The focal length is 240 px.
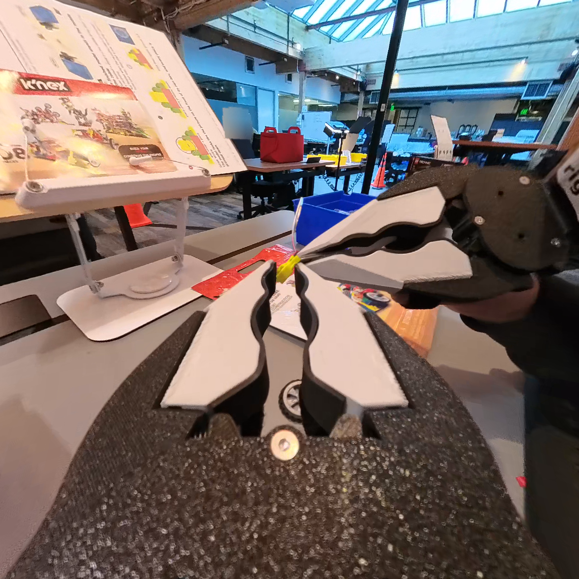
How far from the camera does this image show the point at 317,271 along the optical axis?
15.4 centimetres

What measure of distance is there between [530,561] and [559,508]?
0.745 ft

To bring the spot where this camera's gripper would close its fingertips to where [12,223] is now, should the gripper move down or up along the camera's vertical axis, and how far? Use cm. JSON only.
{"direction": "up", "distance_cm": 24.4}

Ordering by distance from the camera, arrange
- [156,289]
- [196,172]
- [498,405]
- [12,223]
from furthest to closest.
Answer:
[12,223], [156,289], [196,172], [498,405]

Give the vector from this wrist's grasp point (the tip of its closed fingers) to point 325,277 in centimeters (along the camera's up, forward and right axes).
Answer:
(-0.8, 0.4, 2.3)

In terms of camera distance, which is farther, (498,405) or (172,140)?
(172,140)

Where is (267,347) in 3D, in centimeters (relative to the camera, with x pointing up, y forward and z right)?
(-7.4, 31.1, -2.9)

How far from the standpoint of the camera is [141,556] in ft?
0.124

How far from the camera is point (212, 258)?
1.698 feet

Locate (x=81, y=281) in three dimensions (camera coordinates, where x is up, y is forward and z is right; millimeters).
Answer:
(14, 424, -362)

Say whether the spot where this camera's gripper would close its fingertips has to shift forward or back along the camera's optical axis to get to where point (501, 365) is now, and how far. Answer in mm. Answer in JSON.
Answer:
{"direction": "forward", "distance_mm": 150}

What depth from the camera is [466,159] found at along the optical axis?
2.273 meters

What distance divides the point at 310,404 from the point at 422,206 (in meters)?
0.142

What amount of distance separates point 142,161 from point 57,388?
282 mm

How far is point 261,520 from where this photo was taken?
4.1cm

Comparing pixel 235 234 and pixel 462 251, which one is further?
pixel 235 234

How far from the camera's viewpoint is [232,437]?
0.055 meters

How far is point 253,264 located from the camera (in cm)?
50.3

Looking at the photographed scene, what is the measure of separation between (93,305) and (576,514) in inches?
21.28

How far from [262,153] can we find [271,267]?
2.819 m

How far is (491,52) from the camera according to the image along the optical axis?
4917 millimetres

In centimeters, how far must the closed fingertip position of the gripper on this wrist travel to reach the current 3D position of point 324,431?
16.3

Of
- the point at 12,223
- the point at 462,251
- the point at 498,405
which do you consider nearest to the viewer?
the point at 462,251

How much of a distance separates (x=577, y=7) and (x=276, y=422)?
789.8 cm

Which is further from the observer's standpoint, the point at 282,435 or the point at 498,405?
the point at 498,405

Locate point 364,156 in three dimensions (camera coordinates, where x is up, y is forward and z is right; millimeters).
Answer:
(2008, 3664, 1135)

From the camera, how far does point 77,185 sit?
25.0cm
